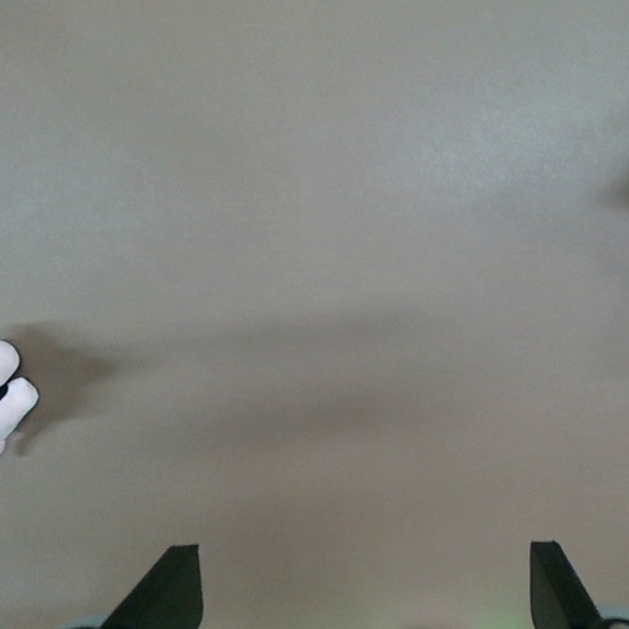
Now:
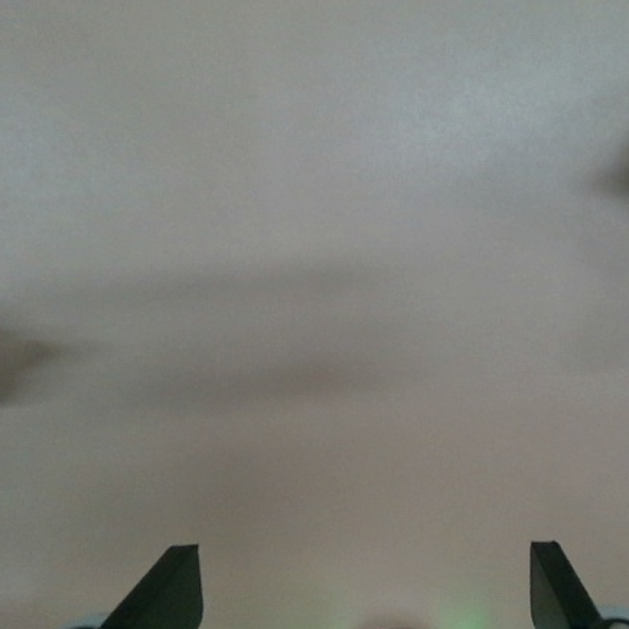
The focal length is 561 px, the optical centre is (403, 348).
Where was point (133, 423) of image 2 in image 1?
[182, 434]
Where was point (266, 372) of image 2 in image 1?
[303, 384]
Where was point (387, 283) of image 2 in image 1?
[415, 297]
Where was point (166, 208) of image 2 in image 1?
[213, 234]
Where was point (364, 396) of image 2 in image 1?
[395, 405]
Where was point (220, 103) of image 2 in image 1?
[260, 138]
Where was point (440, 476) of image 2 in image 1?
[471, 484]
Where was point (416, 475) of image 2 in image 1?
[447, 482]
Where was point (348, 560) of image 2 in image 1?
[384, 568]
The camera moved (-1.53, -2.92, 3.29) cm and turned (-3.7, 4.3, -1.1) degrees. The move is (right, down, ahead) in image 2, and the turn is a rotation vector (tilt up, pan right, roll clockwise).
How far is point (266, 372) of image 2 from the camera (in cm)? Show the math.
Match in image 1: (303, 384)
Lens distortion: small
Without the rotation = (303, 384) rotated by (3.7, -4.3, 1.1) degrees = (259, 346)
Parallax in y = 346 - 372 = -26 px
Pixels from centre = 346 - 348 = -2 px
Depth = (focal length * move down - pixels from centre * move ahead) / parallax = (561 * (-2.92) - (-2) * 3.29) / (-26) = (-1638.12 - (-6.58)) / (-26) = -1631.54 / (-26) = 62.8 cm
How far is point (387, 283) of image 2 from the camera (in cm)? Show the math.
Match in image 1: (415, 297)
Lens distortion: small
Without the rotation = (415, 297) rotated by (3.7, -4.3, 1.1) degrees = (374, 260)
Parallax in y = 260 - 283 = -23 px
Pixels from centre = 260 - 348 = -88 px
Depth = (focal length * move down - pixels from centre * move ahead) / parallax = (561 * (-2.92) - (-88) * 3.29) / (-23) = (-1638.12 - (-289.52)) / (-23) = -1348.6 / (-23) = 58.6 cm
